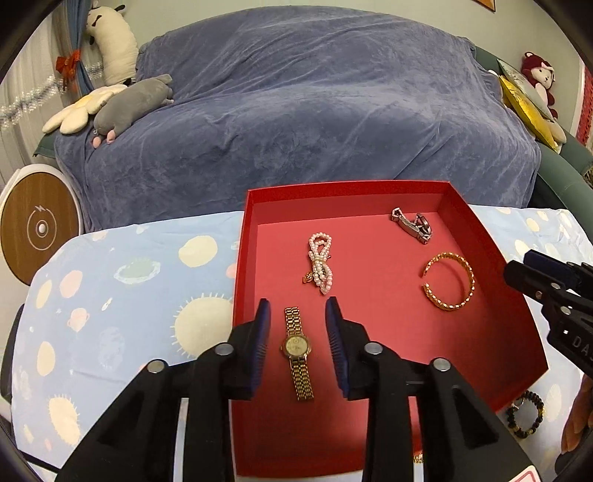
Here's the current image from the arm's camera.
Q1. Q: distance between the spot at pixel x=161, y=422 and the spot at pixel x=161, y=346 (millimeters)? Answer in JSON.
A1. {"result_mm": 155}

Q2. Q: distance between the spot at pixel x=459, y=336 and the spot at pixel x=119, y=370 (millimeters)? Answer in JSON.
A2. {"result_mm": 321}

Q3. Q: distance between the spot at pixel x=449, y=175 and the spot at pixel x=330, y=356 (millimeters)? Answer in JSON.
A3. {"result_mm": 784}

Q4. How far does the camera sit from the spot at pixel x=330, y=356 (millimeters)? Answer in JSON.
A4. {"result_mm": 164}

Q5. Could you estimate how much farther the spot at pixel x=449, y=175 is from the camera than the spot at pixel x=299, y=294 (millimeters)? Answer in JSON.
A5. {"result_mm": 451}

